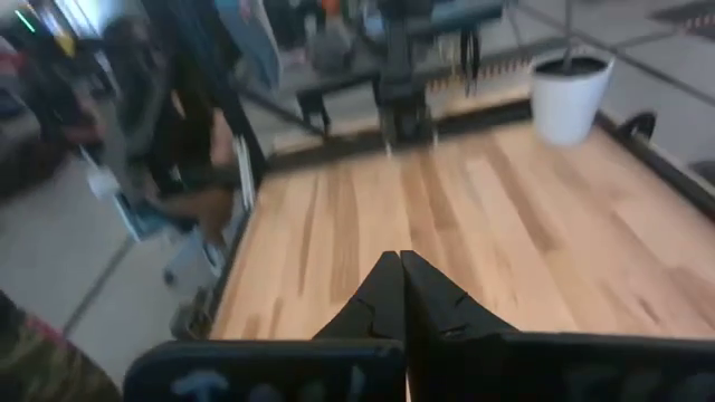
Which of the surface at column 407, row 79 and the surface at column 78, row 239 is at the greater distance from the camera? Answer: the surface at column 78, row 239
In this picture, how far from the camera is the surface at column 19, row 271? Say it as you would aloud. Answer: two thousand one hundred seventy-five millimetres
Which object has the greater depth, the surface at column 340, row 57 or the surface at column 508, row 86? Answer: the surface at column 340, row 57
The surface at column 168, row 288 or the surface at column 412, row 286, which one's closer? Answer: the surface at column 412, row 286
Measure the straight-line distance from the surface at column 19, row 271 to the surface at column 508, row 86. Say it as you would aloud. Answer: two thousand eight hundred thirty-one millimetres
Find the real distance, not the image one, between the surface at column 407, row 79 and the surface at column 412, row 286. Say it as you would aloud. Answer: seven hundred three millimetres
